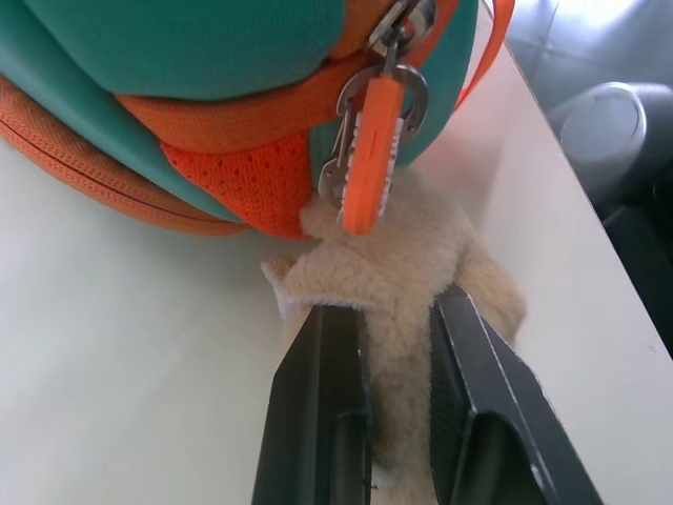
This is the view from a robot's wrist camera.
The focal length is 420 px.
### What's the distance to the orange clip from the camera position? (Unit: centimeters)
6.7

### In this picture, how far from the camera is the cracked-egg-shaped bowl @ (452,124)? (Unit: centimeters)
cracked-egg-shaped bowl not visible

